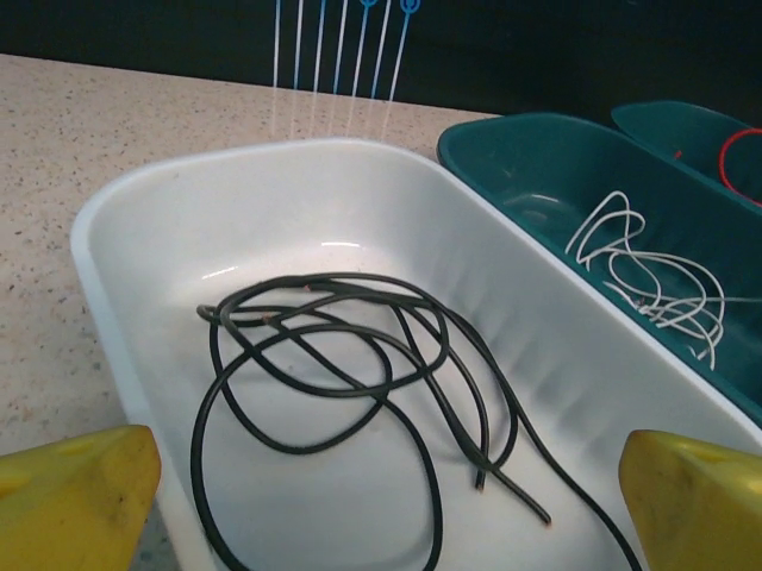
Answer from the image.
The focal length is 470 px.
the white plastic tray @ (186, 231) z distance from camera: 0.201m
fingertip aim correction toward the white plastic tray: 0.088m left and 0.002m up
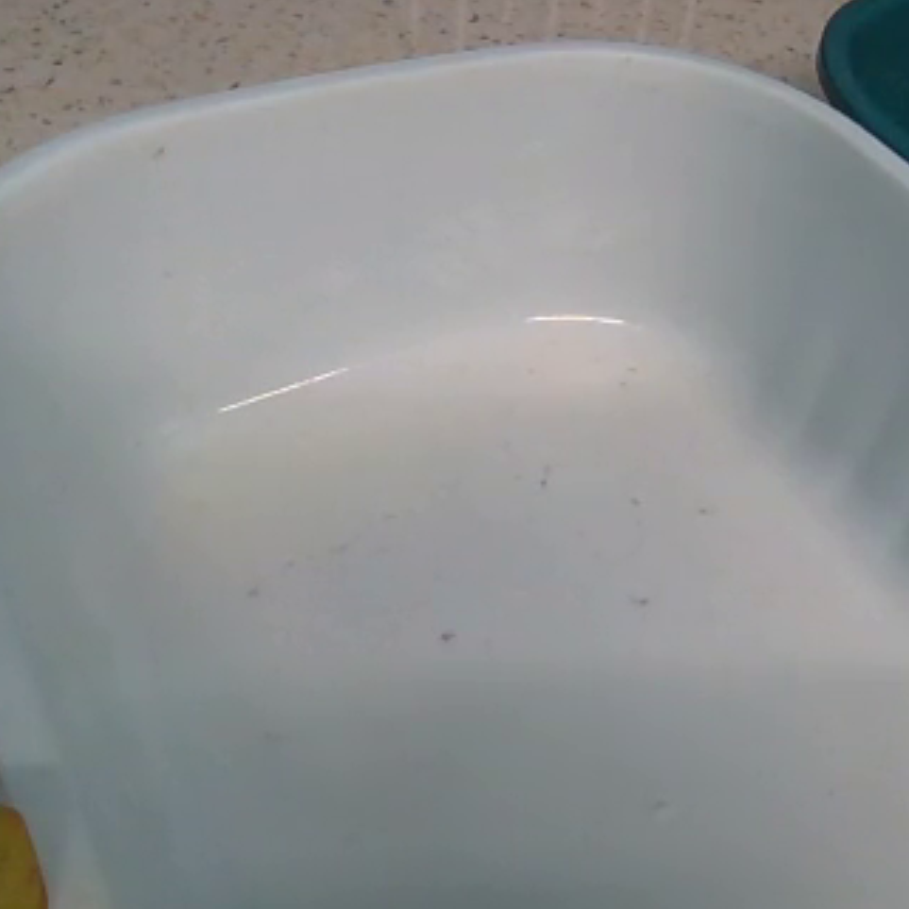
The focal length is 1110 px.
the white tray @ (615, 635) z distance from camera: 0.198m
